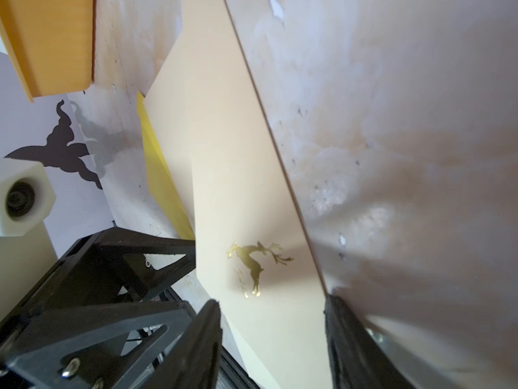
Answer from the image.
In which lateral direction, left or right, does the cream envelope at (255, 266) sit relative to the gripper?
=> left
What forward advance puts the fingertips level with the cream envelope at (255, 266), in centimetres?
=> 3.4 centimetres
